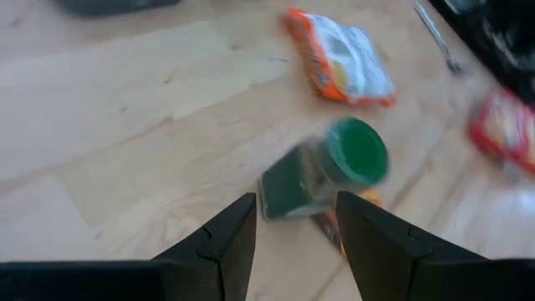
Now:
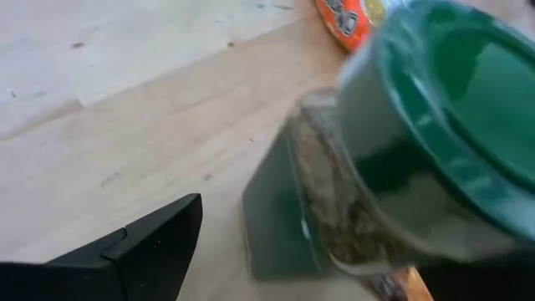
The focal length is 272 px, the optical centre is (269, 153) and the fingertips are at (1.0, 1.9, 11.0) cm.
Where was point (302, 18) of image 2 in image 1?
[295, 68]
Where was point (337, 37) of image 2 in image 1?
[317, 86]
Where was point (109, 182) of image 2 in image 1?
[189, 165]
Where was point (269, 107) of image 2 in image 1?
[273, 128]
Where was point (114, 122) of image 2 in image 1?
[189, 131]
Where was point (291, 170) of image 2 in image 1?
[298, 165]
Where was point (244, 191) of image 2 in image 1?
[263, 176]
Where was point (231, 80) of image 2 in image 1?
[252, 109]
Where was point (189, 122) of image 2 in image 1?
[229, 134]
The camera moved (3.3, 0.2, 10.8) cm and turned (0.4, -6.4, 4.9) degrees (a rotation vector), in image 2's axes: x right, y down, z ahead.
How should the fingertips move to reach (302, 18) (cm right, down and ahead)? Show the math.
Same point in image 1: (295, 68)
Lens distortion: small
Without the rotation = (295, 68) rotated by (-0.4, 6.4, -4.9) degrees = (319, 66)
Parallax in y = 66 − 18 = 48 px
Pixels from centre = 66 − 153 = -87 px
Depth = (focal length × move down − pixels from centre × move ahead) / parallax = (272 × 0.2 − (-87) × 10.8) / 48 = (54.4 − (-939.6)) / 48 = 994 / 48 = 20.7 cm
Right of the camera = (x − centre x) × depth / focal length = (302 − 269) × 20.7 / 272 = 2.5 cm
Down from the camera = (y − centre y) × depth / focal length = (18 − 153) × 20.7 / 272 = -10.3 cm
From the fingertips = (right, down, depth) − fingertips = (2.5, -10.3, 20.7) − (1.0, 1.9, 11.0) = (1.5, -12.2, 9.7) cm
Would the fingertips close on that exact spot? no
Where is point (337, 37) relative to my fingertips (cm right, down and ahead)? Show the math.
Same point in image 1: (317, 86)
Lens distortion: small
Without the rotation = (317, 86) rotated by (-0.4, 6.4, -4.9) degrees = (343, 81)
Parallax in y = 81 − 37 = 44 px
Pixels from centre = 81 − 153 = -72 px
Depth = (focal length × move down − pixels from centre × move ahead) / parallax = (272 × 0.2 − (-72) × 10.8) / 44 = (54.4 − (-777.6)) / 44 = 832 / 44 = 18.9 cm
Right of the camera = (x − centre x) × depth / focal length = (337 − 269) × 18.9 / 272 = 4.7 cm
Down from the camera = (y − centre y) × depth / focal length = (37 − 153) × 18.9 / 272 = -8.1 cm
From the fingertips = (right, down, depth) − fingertips = (4.7, -8.1, 18.9) − (1.0, 1.9, 11.0) = (3.7, -10.0, 7.9) cm
Would the fingertips close on that exact spot? no
